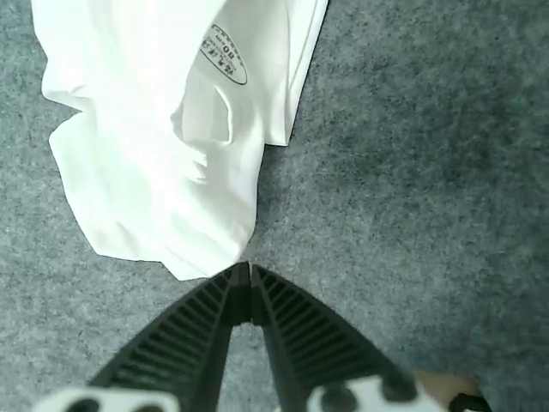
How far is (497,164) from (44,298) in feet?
0.85

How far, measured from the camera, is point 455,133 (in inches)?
7.43

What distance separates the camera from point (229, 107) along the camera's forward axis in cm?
15.3

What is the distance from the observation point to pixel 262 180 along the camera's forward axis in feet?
0.67

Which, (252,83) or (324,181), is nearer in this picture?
(252,83)

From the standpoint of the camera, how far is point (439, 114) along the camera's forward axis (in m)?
0.19

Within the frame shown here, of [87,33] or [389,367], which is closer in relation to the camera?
[389,367]

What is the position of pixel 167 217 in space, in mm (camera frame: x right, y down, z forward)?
(-43, 5, 159)

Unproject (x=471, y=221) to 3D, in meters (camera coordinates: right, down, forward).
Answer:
(0.099, 0.008, 0.194)

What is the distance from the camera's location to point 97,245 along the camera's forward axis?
18.7 cm

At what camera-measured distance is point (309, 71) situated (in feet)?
0.63

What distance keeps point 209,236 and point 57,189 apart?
0.11 meters

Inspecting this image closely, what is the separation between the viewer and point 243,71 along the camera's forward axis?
0.557ft

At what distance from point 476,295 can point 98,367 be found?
0.22 metres

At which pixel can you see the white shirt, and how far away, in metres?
(164, 129), 0.139 metres

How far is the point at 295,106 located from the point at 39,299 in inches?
7.38

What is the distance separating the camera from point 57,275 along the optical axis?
0.23 metres

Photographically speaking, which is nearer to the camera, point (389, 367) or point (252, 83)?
point (389, 367)
